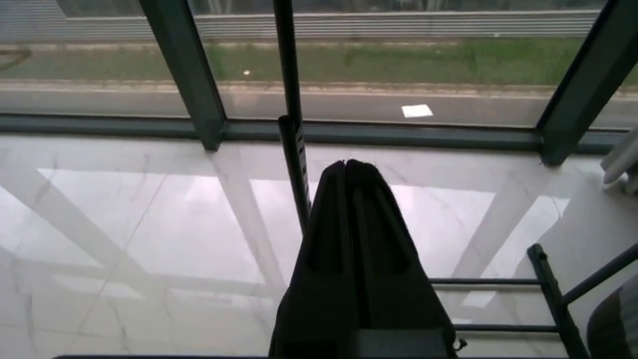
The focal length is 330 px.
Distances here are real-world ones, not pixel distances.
d(the spot at (579,66), the spot at (595,301)): 0.806m
the spot at (84,298) camera range: 1.102m
the spot at (230,124) depth (from camera): 1.597m
the spot at (149,336) depth from viewpoint: 1.013m
